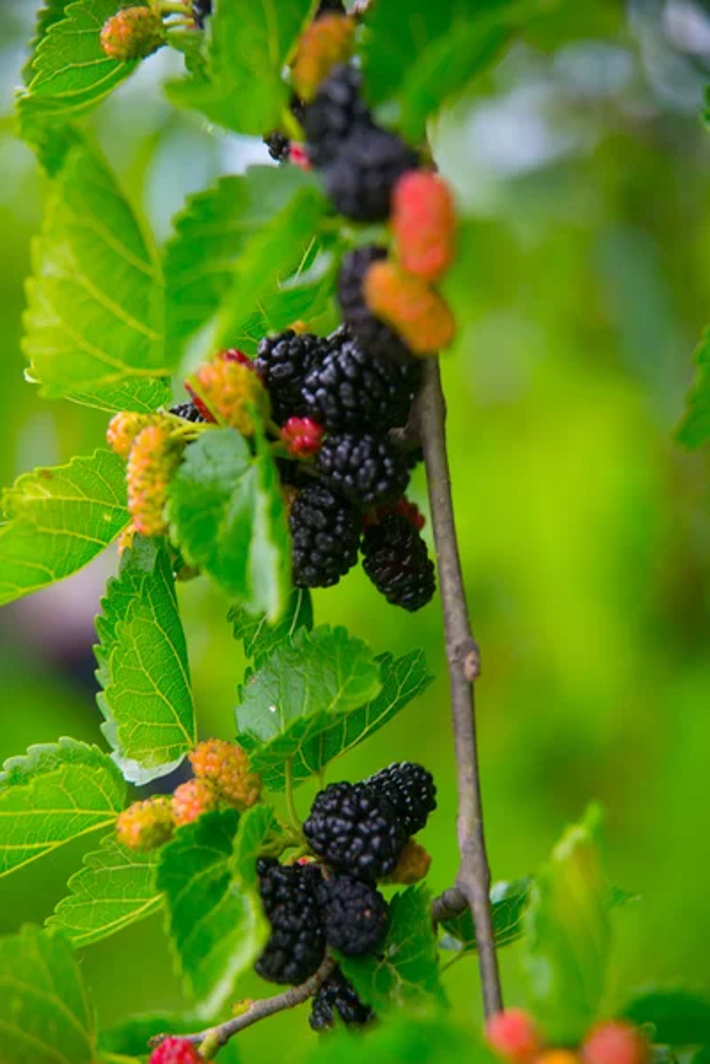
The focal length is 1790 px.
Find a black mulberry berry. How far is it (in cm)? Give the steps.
Pixel: (290, 923)
Edges: (288, 866), (293, 983)
Apparent size = √((293 - 288)² + (983 - 866)²) = 117 px
True size ≈ 2.2 cm
Distance = focal length · true size / apparent size = 1790 · 2.2 / 117 = 33.7 cm
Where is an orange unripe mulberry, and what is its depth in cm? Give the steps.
Pixel: (151, 477)
Edges: (144, 534), (157, 426)
Apparent size = √((157 - 144)² + (534 - 426)²) = 109 px
True size ≈ 2.1 cm
Distance = focal length · true size / apparent size = 1790 · 2.1 / 109 = 34.5 cm
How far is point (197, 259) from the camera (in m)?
0.310
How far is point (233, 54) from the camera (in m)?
0.309
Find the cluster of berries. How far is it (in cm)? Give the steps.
Pixel: (313, 445)
Edges: (118, 414), (423, 520)
Apparent size = √((423 - 118)² + (520 - 414)²) = 323 px
True size ≈ 6.4 cm
Distance = focal length · true size / apparent size = 1790 · 6.4 / 323 = 35.5 cm
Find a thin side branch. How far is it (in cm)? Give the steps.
Pixel: (462, 683)
Edges: (430, 359), (494, 1013)
Apparent size = √((494 - 430)² + (1013 - 359)²) = 657 px
True size ≈ 12.6 cm
Distance = focal length · true size / apparent size = 1790 · 12.6 / 657 = 34.3 cm
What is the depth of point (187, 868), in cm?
32.9
